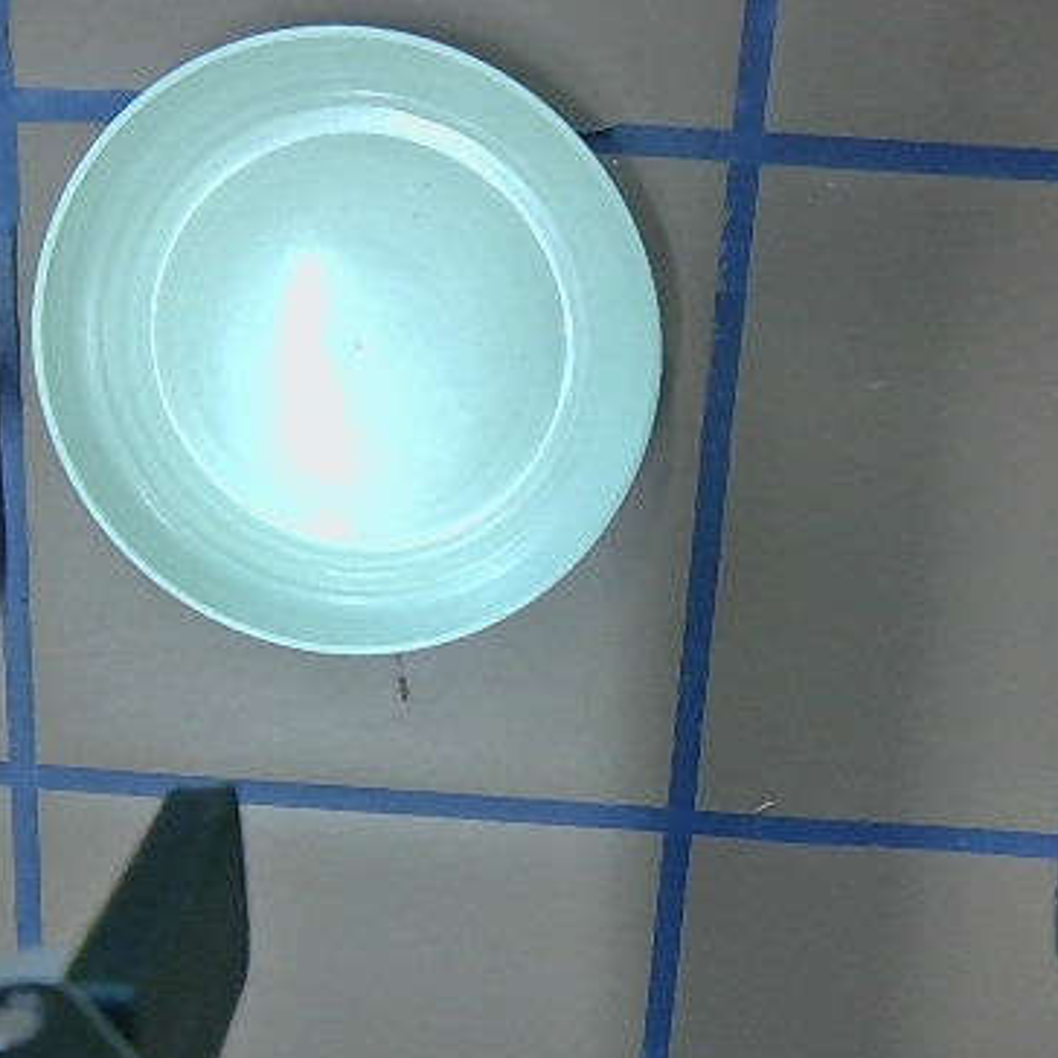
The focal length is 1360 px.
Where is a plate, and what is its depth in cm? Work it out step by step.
Location: (350, 347)
Edges: (33, 340), (661, 340)
Span in pixels = 661 - 33 = 628 px
Actual span ≈ 19.7 cm
Distance = focal length * actual span / span in pixels = 1360 * 19.7 / 628 = 42.7 cm
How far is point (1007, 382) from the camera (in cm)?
44.6
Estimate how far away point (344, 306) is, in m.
0.440
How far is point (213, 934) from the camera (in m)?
0.132
